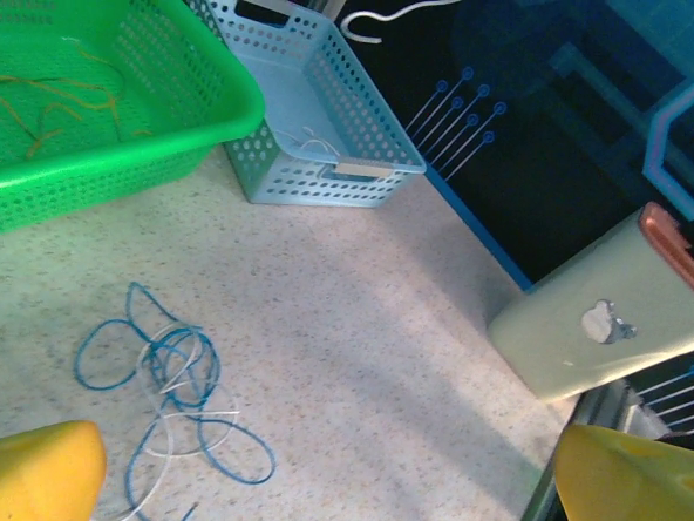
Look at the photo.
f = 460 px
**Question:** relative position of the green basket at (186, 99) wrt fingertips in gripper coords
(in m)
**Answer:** left by 0.138 metres; up by 0.030 metres; forward by 0.400 metres

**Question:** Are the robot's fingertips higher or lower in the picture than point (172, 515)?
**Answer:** higher

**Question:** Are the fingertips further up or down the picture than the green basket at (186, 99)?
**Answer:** down

